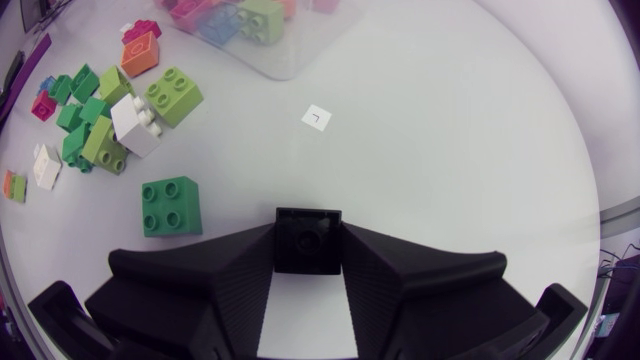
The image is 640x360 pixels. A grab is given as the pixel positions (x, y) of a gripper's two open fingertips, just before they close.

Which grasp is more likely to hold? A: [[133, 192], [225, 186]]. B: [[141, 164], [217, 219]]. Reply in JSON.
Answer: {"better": "A", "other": "blocked"}

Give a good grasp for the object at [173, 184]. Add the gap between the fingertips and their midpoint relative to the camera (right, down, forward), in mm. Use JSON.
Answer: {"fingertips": [[140, 215], [215, 204]], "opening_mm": 55, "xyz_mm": [-81, 25, 116]}

